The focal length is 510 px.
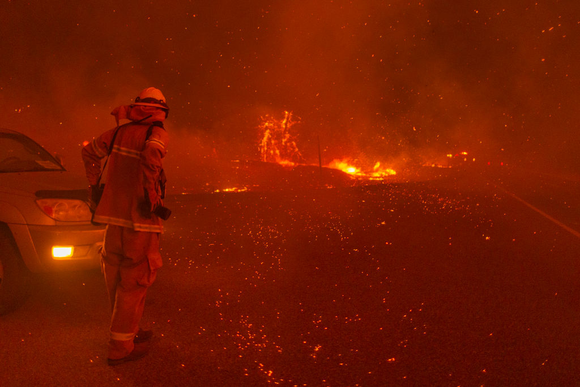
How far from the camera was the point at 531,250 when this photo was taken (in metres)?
7.04

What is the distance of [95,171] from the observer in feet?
11.9

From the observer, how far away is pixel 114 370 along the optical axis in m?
3.27

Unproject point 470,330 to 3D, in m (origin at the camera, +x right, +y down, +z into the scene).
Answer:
(1.44, 1.09, 4.04)

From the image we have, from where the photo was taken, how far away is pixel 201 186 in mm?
16281

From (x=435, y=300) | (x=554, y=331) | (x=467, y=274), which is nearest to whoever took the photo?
(x=554, y=331)

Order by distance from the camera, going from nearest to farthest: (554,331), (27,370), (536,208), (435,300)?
(27,370)
(554,331)
(435,300)
(536,208)

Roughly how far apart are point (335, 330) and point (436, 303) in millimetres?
1196

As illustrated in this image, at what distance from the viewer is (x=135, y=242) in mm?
3393

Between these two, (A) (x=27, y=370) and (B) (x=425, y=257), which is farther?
(B) (x=425, y=257)

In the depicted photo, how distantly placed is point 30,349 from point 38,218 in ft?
3.49

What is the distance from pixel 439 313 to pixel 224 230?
4.55 m

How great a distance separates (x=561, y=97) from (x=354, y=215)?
47845 mm

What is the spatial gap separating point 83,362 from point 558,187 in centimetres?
1944

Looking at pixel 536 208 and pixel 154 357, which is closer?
pixel 154 357

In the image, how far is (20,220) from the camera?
13.2ft

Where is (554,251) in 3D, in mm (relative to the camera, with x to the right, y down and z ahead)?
(3687, 804, 7047)

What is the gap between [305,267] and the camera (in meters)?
6.02

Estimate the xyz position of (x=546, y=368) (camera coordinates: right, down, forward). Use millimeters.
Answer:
(1695, 1154, 3348)

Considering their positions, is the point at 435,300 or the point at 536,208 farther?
the point at 536,208

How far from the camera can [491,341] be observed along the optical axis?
3.80m

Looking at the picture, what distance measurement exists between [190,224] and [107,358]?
548 centimetres

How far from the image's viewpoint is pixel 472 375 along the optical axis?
3260mm
